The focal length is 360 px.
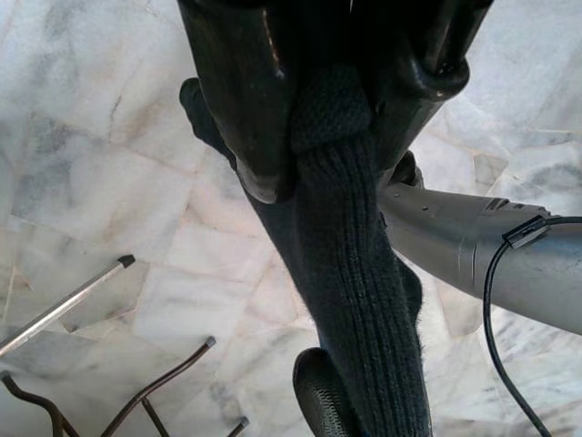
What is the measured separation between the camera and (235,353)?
1.112 metres

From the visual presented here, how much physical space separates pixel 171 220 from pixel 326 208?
863mm

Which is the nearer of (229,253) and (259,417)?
(229,253)

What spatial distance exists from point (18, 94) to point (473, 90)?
0.958 m

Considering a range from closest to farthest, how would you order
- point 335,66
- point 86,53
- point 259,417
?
point 335,66 < point 86,53 < point 259,417

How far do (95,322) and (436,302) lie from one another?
984mm

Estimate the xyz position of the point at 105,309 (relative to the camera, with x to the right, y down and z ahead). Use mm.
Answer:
(-496, 228, 968)

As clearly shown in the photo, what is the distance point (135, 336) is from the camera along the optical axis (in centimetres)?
102.5

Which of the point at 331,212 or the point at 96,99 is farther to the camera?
the point at 96,99

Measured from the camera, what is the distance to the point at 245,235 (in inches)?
36.98

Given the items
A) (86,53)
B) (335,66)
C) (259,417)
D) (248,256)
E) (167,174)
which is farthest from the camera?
(259,417)

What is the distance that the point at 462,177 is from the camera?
0.918 metres

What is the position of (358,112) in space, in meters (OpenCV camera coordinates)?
(0.011, -0.019, 0.061)

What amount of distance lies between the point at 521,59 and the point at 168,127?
2.635 feet

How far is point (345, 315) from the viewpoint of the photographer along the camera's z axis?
2.85 inches

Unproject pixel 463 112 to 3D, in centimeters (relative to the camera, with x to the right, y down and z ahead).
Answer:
(39.6, -25.6, 83.8)

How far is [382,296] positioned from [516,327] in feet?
4.434

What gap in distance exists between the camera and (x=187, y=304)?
3.272ft

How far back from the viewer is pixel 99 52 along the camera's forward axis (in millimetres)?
709

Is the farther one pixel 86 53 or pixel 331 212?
pixel 86 53

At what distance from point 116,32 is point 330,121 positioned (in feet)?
2.637

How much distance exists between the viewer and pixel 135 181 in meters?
0.826

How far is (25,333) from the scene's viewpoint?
29.27 inches
